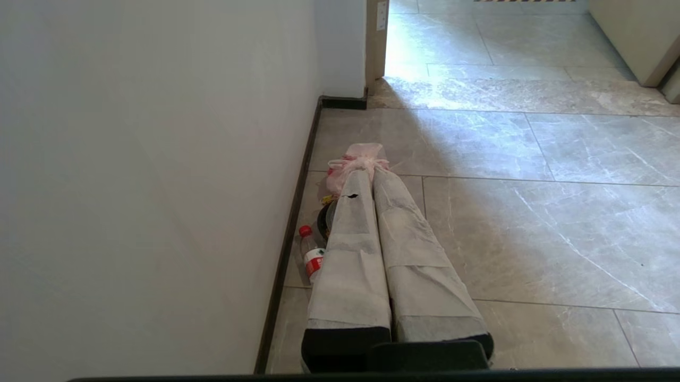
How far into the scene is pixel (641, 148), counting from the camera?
1.150 m
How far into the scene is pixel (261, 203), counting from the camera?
0.686 m
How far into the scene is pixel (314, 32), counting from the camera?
1.144 m
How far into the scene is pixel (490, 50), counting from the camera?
1.678 m
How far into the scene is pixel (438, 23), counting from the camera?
1.918 m
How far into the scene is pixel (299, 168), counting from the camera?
1.035 m
